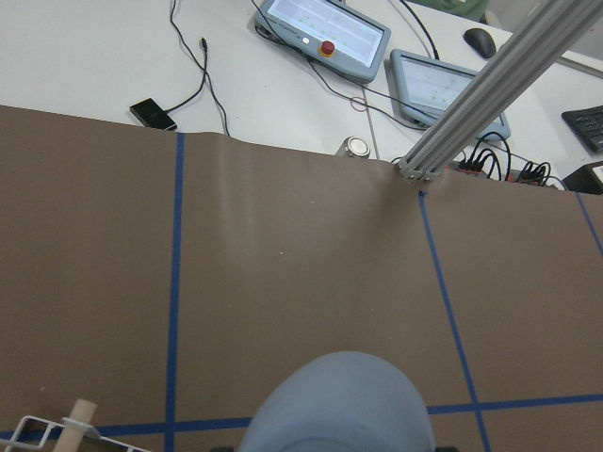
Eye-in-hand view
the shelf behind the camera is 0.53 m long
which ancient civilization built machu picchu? the inca built machu picchu in the 15th century.
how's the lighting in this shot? it's fairly evenly lit, with the white table looking much brighter than the brown surface.
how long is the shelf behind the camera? 0.53 m
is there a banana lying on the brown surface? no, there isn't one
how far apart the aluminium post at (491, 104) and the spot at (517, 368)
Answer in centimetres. 38.7 centimetres
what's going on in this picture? a brown work surface marked with blue lines sits in front of a white table holding control pendants, cables and a mouse, with a metal post on the right and a rounded grey shape at the bottom.
